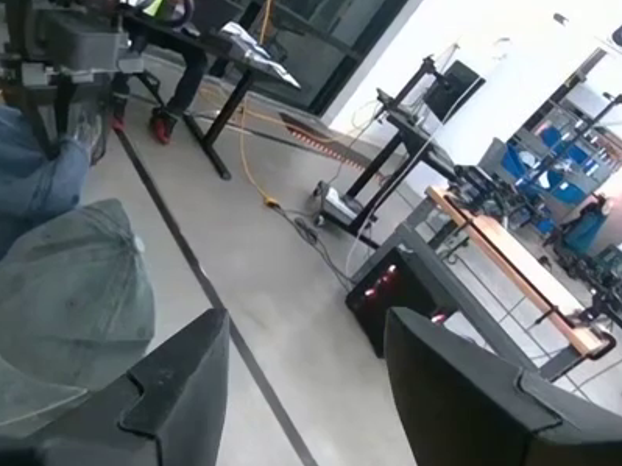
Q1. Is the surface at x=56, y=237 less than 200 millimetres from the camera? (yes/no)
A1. No.

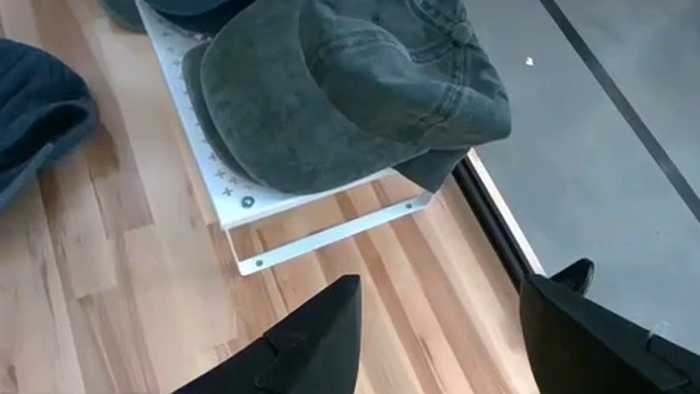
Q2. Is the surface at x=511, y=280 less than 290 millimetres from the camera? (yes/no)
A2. No.

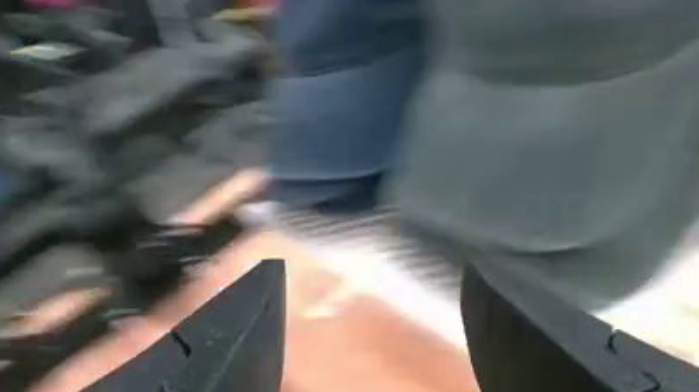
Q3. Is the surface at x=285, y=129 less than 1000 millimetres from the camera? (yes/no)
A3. Yes.

